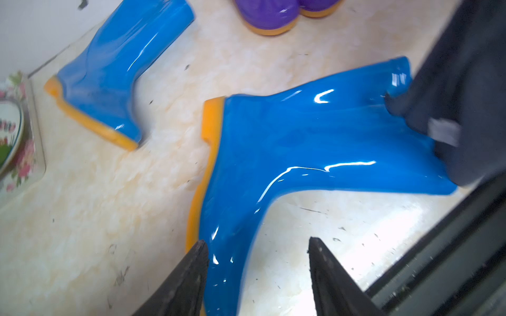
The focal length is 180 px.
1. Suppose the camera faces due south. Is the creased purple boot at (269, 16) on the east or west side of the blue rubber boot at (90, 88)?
west
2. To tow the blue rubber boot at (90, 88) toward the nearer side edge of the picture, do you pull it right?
no
